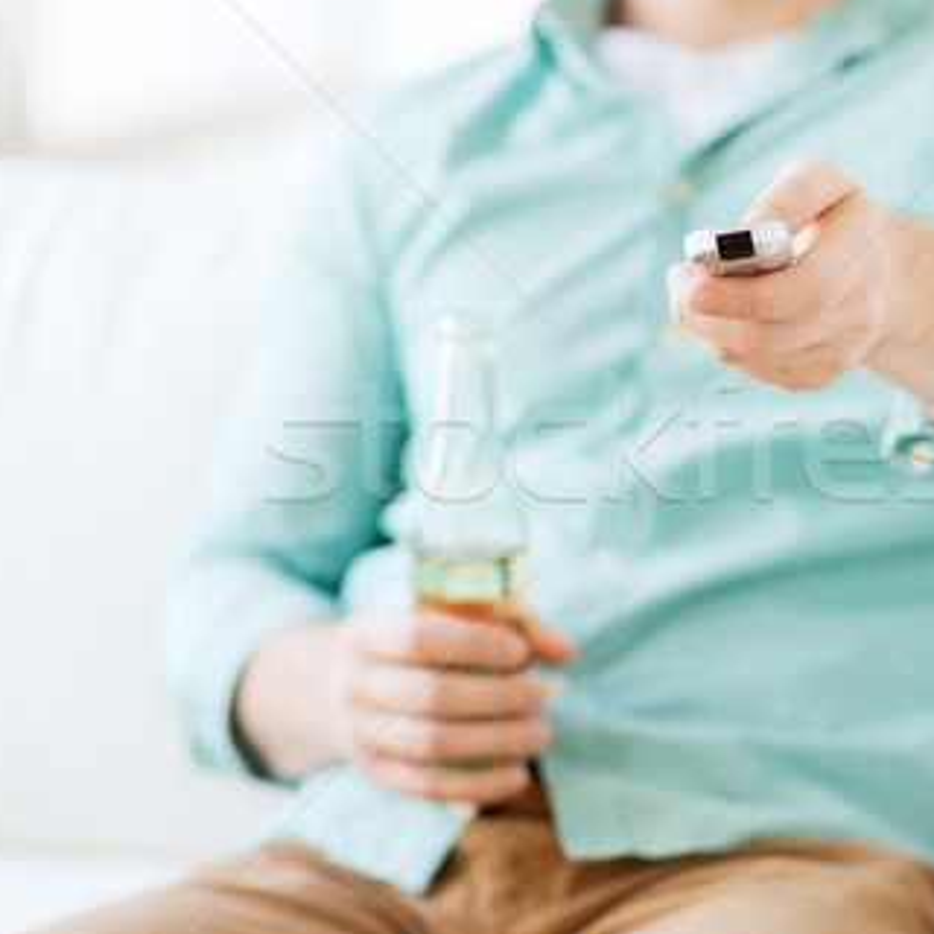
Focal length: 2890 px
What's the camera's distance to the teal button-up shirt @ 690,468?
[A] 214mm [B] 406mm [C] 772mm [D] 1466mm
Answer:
D
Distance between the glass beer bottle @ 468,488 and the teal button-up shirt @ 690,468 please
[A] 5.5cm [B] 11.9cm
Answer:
B
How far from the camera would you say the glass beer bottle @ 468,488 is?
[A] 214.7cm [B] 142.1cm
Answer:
B
